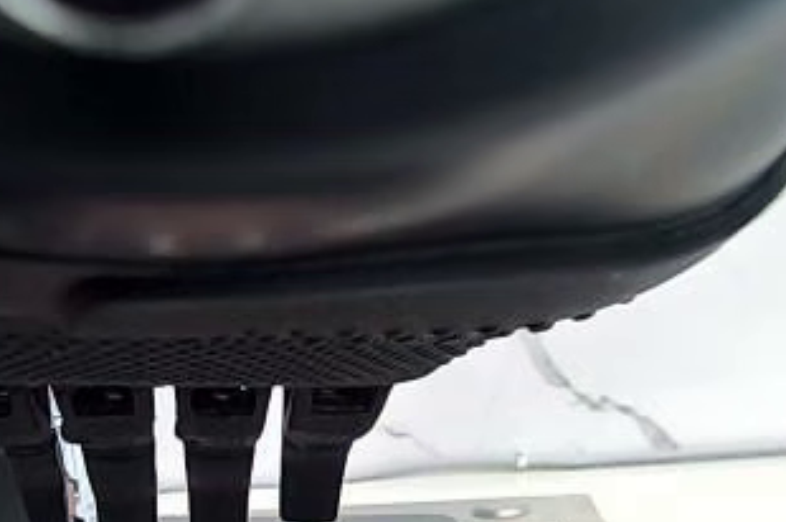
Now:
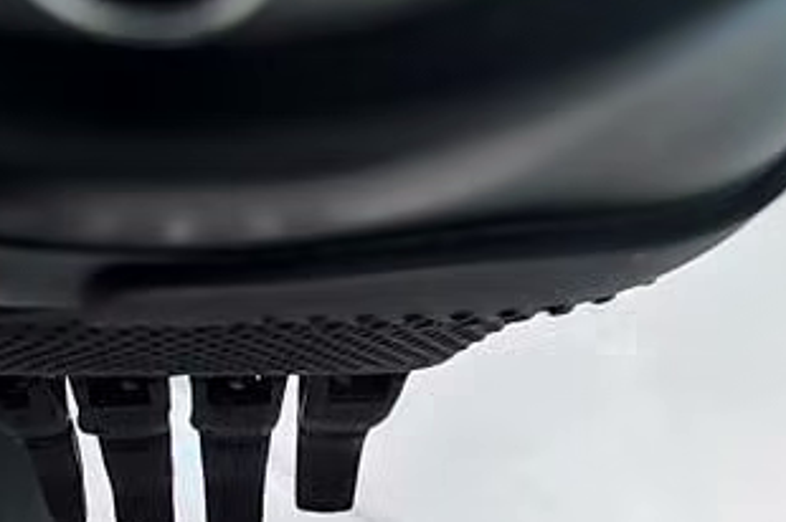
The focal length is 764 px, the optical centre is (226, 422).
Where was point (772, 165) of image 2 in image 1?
on the gripper
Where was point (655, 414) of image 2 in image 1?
out of view
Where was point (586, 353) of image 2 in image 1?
out of view
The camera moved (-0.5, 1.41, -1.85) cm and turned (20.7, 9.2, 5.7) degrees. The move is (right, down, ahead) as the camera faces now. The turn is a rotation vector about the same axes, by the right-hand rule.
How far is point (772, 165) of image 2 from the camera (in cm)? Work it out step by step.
Match in image 1: it moves with the camera, so can't triangulate
Depth by eye ≈ 6.6 cm
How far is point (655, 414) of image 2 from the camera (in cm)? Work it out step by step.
Match in image 1: out of view, so can't triangulate
Depth by eye ≈ 53.5 cm
